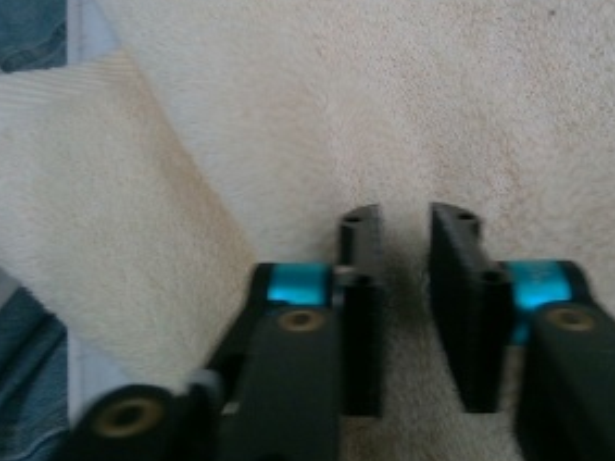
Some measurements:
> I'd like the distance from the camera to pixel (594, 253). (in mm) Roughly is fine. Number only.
120
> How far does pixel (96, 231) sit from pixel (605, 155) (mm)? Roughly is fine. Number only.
153
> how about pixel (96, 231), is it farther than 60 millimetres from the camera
Yes
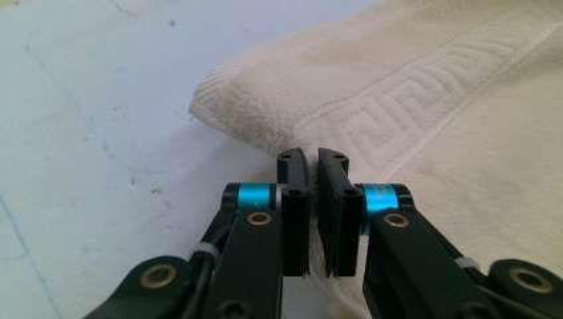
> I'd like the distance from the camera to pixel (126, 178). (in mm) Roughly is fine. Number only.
155
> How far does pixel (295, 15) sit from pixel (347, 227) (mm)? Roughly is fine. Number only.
213
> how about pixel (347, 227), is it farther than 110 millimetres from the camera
No
